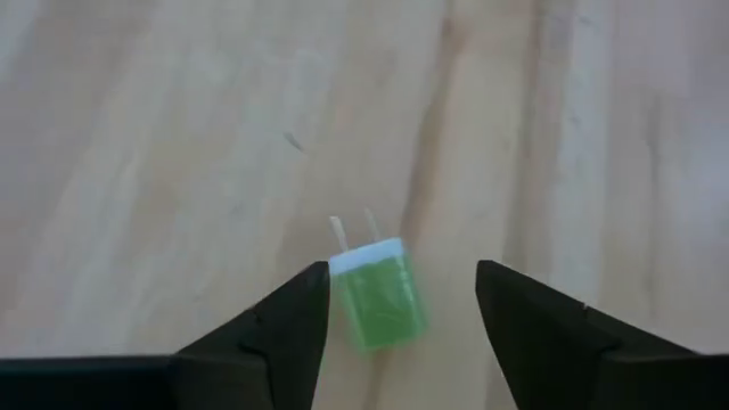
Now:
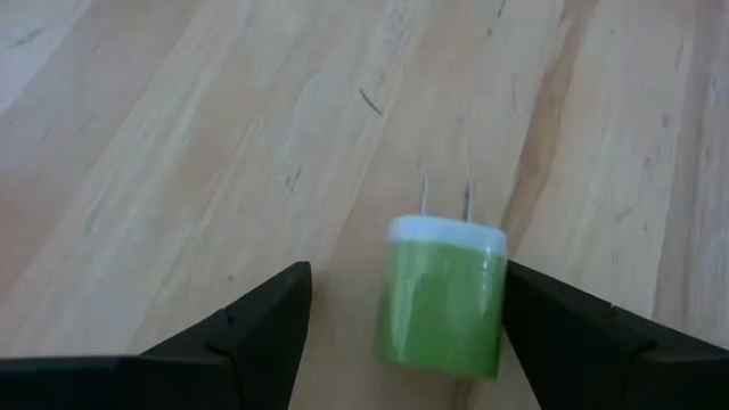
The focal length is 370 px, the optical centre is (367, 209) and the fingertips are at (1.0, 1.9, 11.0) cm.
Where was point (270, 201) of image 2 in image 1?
[220, 229]
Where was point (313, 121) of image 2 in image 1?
[249, 160]
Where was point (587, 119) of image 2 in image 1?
[455, 148]
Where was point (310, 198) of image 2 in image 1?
[253, 224]
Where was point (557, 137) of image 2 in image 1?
[435, 163]
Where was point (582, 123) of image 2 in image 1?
[452, 151]
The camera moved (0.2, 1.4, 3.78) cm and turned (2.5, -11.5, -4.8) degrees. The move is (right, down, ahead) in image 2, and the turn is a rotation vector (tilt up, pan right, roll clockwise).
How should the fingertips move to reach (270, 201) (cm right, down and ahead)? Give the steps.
Match in image 1: (220, 229)
Lens distortion: small
Corrected for the turn = (220, 229) rotated by (-2.5, 11.5, 4.8) degrees = (299, 235)
Shift in y = 235 - 201 = 34 px
Pixels from centre = 235 - 209 = 26 px
Depth = (focal length * move down - pixels from centre * move ahead) / shift = (370 * 1.4 - 26 * 3.78) / 34 = (518 - 98.28) / 34 = 419.72 / 34 = 12.3 cm
Right of the camera = (x - centre x) * depth / focal length = (270 - 367) * 12.3 / 370 = -3.2 cm
Down from the camera = (y - centre y) * depth / focal length = (201 - 209) * 12.3 / 370 = -0.3 cm
From the fingertips = (right, down, depth) - fingertips = (-3.2, -0.3, 12.3) - (1.0, 1.9, 11.0) = (-4.2, -2.2, 1.3) cm
Is that point where the fingertips would close? no
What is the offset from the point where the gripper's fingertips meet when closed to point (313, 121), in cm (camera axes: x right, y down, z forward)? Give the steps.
Match in image 1: (249, 160)
Lens distortion: small
Corrected for the turn = (249, 160) rotated by (-2.5, 11.5, 4.8) degrees = (331, 172)
Shift in y = 172 - 121 = 51 px
Pixels from centre = 172 - 209 = -37 px
Depth = (focal length * move down - pixels from centre * move ahead) / shift = (370 * 1.4 - (-37) * 3.78) / 51 = (518 - (-139.86)) / 51 = 657.86 / 51 = 12.9 cm
Right of the camera = (x - centre x) * depth / focal length = (313 - 367) * 12.9 / 370 = -1.9 cm
Down from the camera = (y - centre y) * depth / focal length = (121 - 209) * 12.9 / 370 = -3.1 cm
From the fingertips = (right, down, depth) - fingertips = (-1.9, -3.1, 12.9) - (1.0, 1.9, 11.0) = (-2.9, -5.0, 1.9) cm
Is that point where the fingertips would close? no
